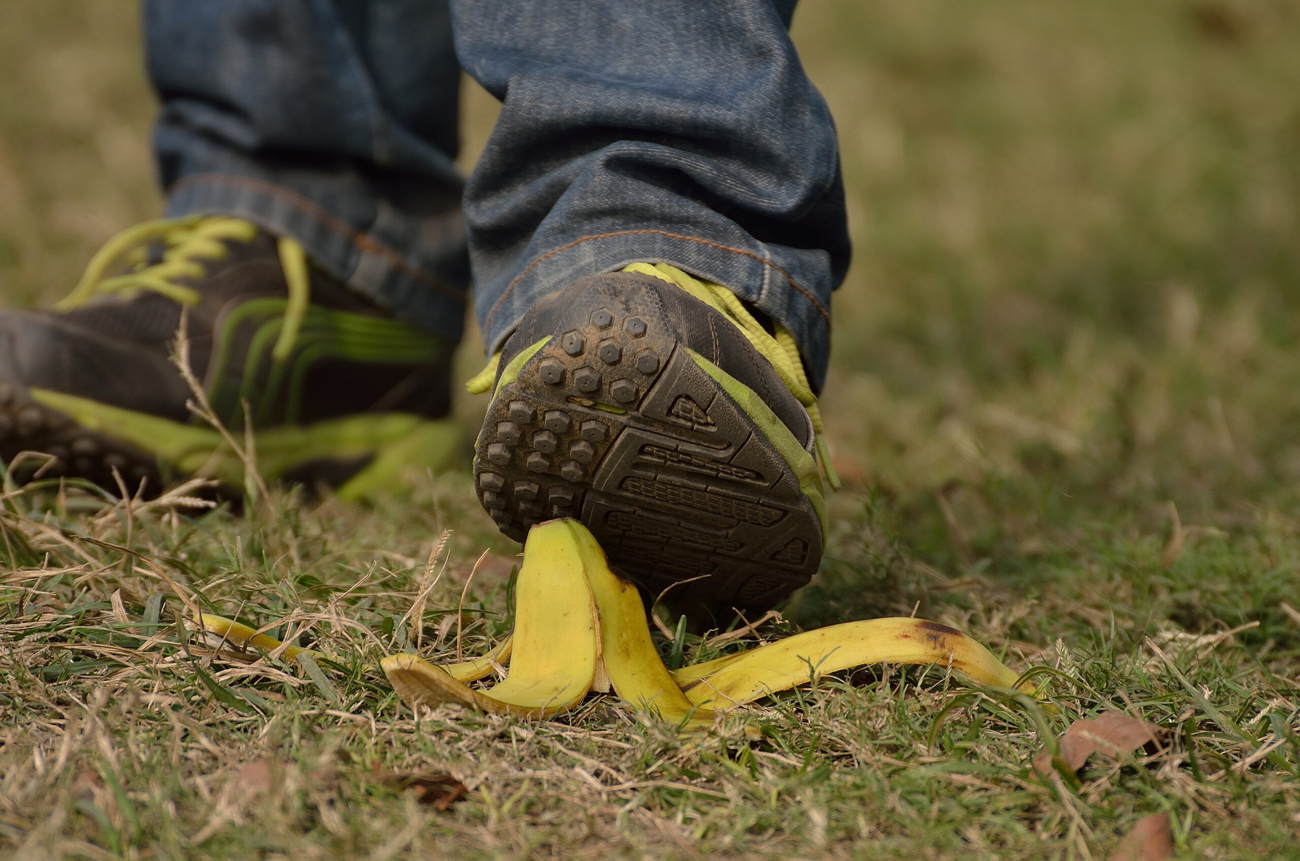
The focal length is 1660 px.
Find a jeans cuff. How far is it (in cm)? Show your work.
Position in the image: (695, 256)
Edge pixels: (480, 295), (829, 290)
Span in pixels = √((829 − 480)² + (295 − 290)²) = 349 px
Actual span ≈ 11.8 cm
Depth = focal length × actual span ÷ span in pixels = 1660 × 11.8 ÷ 349 = 56.1 cm
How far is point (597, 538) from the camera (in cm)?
54.9
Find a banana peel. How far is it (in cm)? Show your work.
Position in the image: (620, 648)
Edge pixels: (386, 661), (1030, 687)
Span in pixels = √((1030 − 386)² + (687 − 661)²) = 645 px
Actual span ≈ 20.4 cm
Depth = focal length × actual span ÷ span in pixels = 1660 × 20.4 ÷ 645 = 52.5 cm
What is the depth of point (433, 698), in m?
0.501
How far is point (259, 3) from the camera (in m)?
0.691
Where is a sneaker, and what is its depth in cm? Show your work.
Position in the image: (659, 438)
Edge pixels: (519, 327), (818, 563)
Span in pixels = √((818 − 519)² + (563 − 327)²) = 381 px
Actual span ≈ 12.0 cm
Depth = focal length × actual span ÷ span in pixels = 1660 × 12.0 ÷ 381 = 52.3 cm
